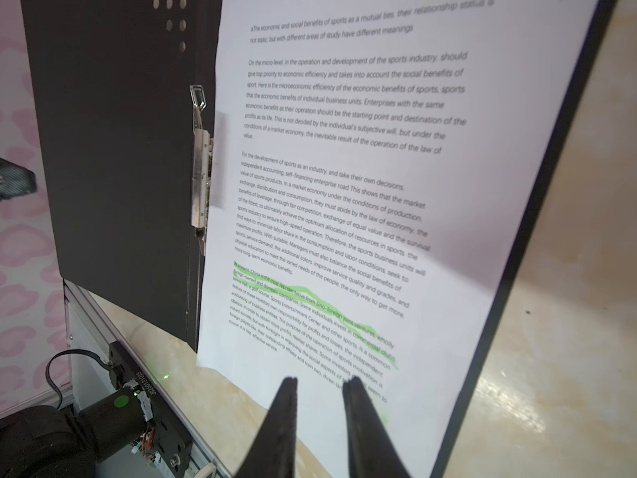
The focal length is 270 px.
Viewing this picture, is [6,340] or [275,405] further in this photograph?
[6,340]

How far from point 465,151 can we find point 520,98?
0.03 metres

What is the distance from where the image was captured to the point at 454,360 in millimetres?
141

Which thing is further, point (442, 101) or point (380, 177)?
point (380, 177)

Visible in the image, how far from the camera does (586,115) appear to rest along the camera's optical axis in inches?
4.05

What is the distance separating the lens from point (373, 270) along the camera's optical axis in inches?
6.25

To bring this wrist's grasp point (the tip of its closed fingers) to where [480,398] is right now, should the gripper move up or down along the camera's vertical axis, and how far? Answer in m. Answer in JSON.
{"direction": "down", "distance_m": 0.026}

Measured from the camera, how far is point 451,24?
4.82 inches

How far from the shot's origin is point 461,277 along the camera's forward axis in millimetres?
134

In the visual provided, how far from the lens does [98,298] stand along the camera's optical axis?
429mm

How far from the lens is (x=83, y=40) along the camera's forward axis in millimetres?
270

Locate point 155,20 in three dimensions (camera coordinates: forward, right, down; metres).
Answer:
(0.233, -0.141, -0.178)

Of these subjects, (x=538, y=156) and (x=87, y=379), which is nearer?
(x=538, y=156)

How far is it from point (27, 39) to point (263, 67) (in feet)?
1.09

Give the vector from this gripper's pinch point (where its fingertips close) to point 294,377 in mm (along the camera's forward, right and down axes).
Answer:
(114, -18, 51)

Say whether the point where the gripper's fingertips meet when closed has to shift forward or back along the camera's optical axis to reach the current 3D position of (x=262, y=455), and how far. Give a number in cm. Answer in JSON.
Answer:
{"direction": "back", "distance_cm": 3.3}

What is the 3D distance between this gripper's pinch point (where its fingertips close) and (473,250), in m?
0.10

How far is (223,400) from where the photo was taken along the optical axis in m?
0.27

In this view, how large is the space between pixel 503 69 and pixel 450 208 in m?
0.06

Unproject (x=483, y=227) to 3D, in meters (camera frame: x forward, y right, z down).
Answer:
(0.126, 0.078, -0.005)

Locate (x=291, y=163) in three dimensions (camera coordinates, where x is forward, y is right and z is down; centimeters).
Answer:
(18.3, -1.8, -4.8)

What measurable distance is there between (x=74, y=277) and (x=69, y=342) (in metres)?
0.28

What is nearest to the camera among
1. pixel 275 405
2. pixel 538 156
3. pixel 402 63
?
pixel 275 405

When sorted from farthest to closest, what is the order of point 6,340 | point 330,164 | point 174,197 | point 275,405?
1. point 6,340
2. point 174,197
3. point 330,164
4. point 275,405

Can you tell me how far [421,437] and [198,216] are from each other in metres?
0.23

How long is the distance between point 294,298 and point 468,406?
0.12 m

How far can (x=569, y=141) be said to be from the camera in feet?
0.35
